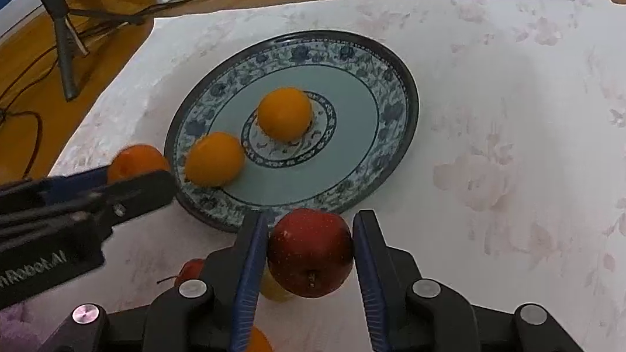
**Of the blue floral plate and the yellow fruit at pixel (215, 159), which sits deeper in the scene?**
The blue floral plate

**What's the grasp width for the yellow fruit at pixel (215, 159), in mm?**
36 mm

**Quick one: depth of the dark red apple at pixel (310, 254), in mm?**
109 mm

